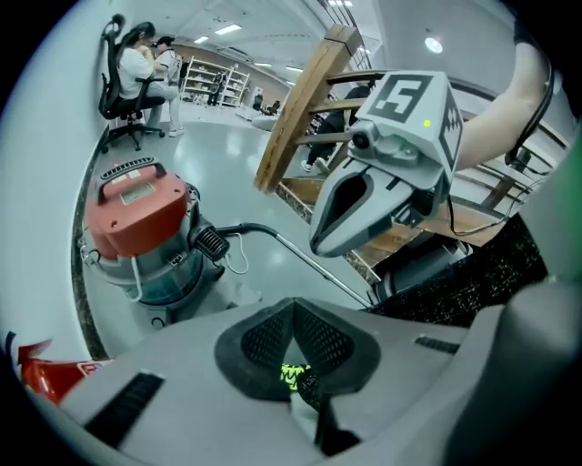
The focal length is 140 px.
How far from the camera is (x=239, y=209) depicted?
85.2 cm

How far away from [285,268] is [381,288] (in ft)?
2.410

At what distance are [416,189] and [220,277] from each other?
2.115ft

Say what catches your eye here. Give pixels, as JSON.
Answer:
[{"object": "office chair", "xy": [129, 106]}]

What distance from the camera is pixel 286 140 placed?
2.560 feet

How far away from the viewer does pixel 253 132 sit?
2.243m

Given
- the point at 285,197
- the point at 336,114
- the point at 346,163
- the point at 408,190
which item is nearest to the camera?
the point at 408,190

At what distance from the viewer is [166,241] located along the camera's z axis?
198 millimetres

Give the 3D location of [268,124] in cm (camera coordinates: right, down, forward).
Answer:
(-62.3, -302.6, 326.3)

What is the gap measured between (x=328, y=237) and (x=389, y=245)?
0.897 m

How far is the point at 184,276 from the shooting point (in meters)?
0.310

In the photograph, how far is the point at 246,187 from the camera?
1034 mm

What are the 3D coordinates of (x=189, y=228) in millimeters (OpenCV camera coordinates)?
(-187, -5, 221)

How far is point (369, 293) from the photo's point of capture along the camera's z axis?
0.872 metres

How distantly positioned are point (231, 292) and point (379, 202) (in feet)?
1.947

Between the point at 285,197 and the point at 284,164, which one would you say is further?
the point at 285,197

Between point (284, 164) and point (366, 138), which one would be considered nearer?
point (366, 138)

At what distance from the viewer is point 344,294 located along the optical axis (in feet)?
2.568
